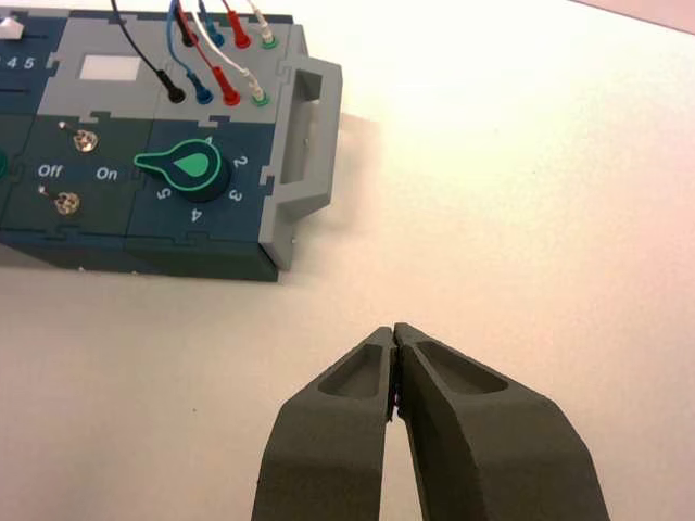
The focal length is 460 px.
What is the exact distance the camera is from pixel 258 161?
0.352m

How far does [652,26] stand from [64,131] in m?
0.569

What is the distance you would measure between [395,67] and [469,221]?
7.22 inches

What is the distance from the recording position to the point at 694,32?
46.3 cm

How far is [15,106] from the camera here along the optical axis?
38.3 cm

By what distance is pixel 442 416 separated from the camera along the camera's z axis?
8.6cm

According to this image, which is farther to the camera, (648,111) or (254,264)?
(648,111)

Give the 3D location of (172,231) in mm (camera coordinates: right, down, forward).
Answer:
(-127, -21, 339)

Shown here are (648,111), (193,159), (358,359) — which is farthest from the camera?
(648,111)

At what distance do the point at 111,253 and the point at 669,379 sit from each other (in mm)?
451

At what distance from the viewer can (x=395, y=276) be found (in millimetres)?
406

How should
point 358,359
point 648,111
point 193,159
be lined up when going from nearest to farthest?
point 358,359 < point 193,159 < point 648,111

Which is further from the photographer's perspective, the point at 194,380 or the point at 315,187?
the point at 194,380

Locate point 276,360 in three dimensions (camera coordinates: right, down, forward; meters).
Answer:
(-0.060, 0.085, 0.392)

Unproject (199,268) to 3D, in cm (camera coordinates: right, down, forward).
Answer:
(-12.0, 0.7, 37.9)

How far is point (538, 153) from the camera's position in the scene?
43.2cm

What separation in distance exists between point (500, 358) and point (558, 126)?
0.767 ft

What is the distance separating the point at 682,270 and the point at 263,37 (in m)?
0.409

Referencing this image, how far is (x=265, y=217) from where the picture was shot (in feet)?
1.108

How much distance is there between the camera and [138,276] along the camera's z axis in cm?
42.4

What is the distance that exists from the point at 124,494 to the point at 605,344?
409 millimetres

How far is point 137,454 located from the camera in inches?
14.87

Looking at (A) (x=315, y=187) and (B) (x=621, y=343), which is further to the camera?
(B) (x=621, y=343)
